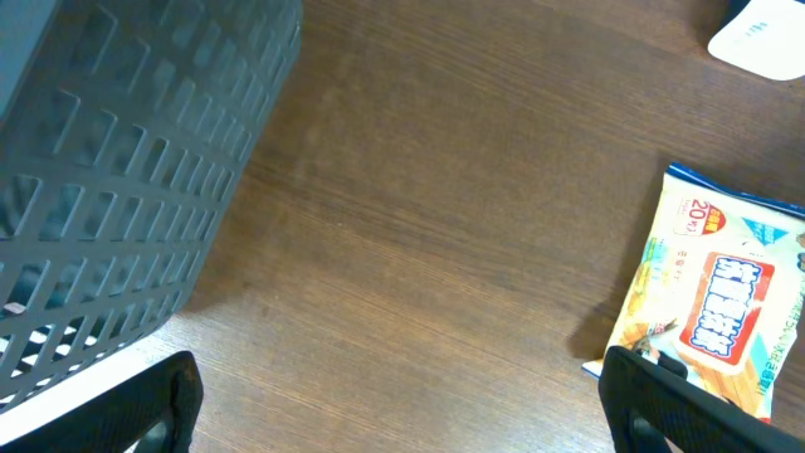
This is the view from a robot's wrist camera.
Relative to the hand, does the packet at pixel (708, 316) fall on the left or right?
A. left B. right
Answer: B
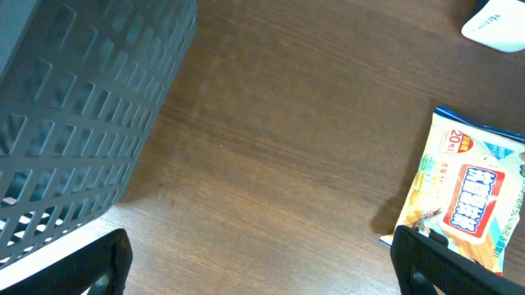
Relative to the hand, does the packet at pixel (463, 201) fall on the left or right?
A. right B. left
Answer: A
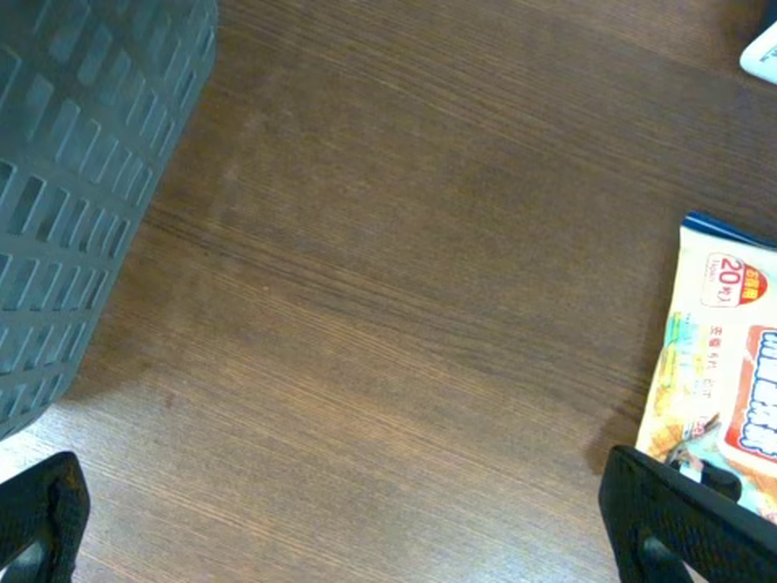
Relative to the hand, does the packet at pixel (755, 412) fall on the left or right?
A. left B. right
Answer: B
